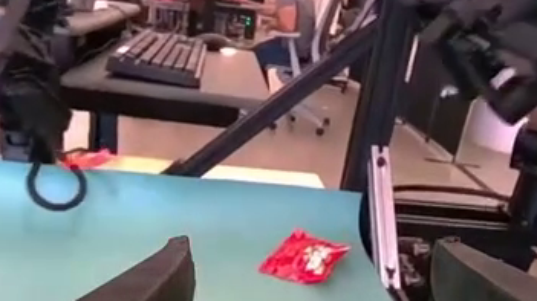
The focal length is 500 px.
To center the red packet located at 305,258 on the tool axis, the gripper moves 2cm to the right and 18cm down.
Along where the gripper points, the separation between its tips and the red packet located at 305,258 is 32cm.
